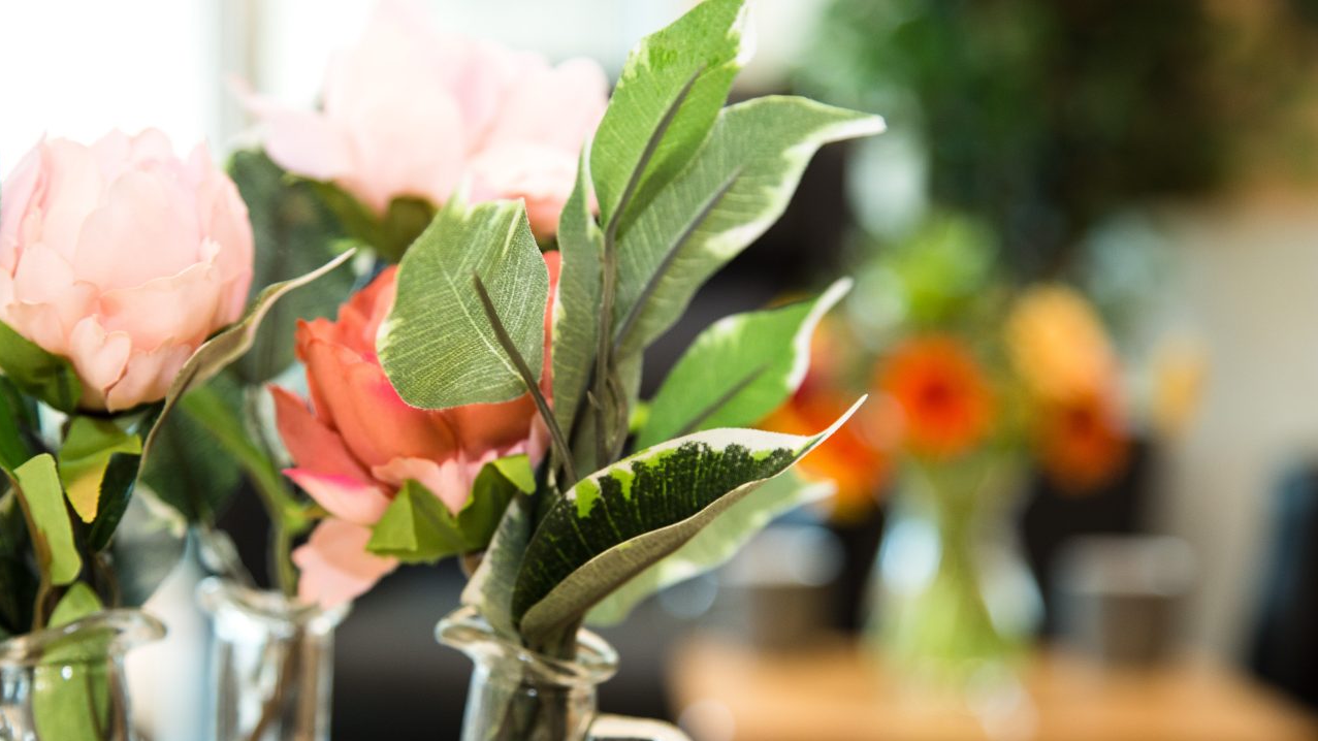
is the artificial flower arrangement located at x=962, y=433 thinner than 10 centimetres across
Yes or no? no
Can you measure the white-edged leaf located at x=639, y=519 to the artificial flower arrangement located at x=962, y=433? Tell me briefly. Best guess: 120.3 centimetres.
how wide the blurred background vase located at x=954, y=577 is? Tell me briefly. Maybe 12.7 centimetres.
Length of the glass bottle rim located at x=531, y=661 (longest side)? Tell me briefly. Around 4.0 centimetres, longest side.
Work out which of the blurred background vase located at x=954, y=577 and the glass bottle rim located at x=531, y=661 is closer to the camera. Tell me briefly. Should be the glass bottle rim.
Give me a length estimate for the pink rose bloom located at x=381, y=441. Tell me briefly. 8.7 centimetres end to end.
